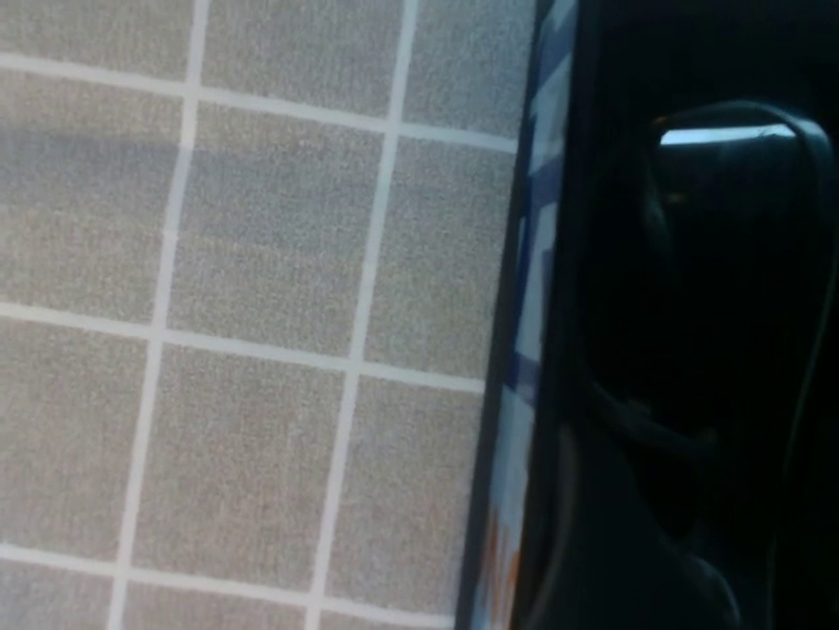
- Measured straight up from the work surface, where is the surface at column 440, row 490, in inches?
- Its height is 0.0 inches.
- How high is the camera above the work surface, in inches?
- The camera is at 6.2 inches.
